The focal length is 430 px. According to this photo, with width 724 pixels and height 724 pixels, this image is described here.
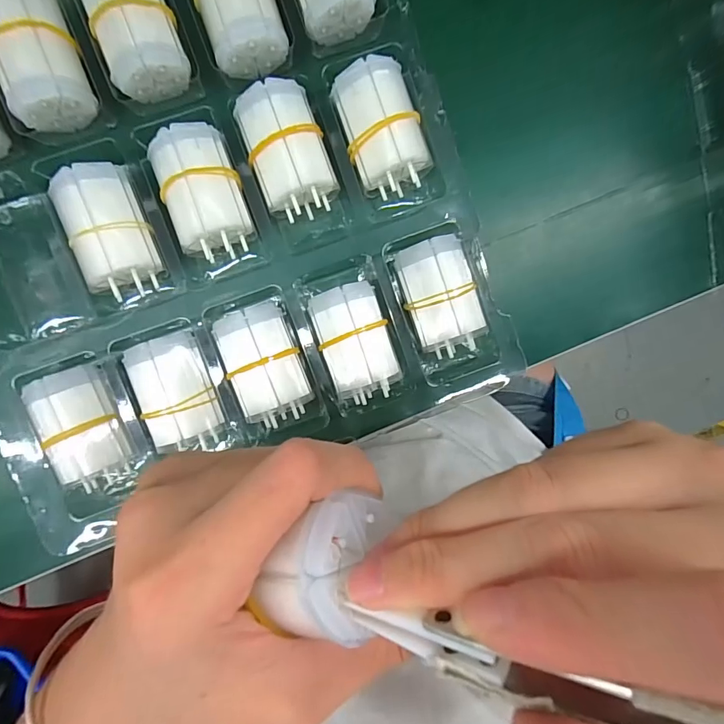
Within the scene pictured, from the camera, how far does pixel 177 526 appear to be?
0.349 ft

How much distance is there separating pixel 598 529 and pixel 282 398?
170mm

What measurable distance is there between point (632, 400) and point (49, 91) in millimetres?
1230

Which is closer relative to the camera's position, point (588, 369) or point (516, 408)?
point (516, 408)

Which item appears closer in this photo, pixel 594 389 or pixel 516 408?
pixel 516 408

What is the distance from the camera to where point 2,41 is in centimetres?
20.1

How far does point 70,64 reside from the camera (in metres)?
0.22

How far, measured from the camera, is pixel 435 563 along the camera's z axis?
0.09 metres

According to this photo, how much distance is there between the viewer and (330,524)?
0.371 ft

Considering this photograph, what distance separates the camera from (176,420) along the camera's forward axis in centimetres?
22.4

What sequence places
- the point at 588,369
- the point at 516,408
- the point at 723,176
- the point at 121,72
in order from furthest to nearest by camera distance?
the point at 588,369, the point at 516,408, the point at 723,176, the point at 121,72

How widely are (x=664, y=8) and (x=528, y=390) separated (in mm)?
300

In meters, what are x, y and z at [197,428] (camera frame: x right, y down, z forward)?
(-0.088, 0.035, 0.229)

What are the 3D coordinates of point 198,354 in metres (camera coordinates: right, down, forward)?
(-0.090, -0.004, 0.235)

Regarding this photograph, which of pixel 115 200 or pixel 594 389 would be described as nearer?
pixel 115 200

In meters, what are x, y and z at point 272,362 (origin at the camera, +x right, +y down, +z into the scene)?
(-0.048, 0.000, 0.228)

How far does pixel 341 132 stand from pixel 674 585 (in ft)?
0.79

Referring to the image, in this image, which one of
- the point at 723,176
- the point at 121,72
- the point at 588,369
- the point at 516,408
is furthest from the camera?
the point at 588,369

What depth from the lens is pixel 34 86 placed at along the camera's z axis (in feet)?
0.67

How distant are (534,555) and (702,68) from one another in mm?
327

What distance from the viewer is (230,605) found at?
4.09 inches

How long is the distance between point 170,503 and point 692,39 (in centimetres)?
37.3

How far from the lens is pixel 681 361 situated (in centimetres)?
105.6
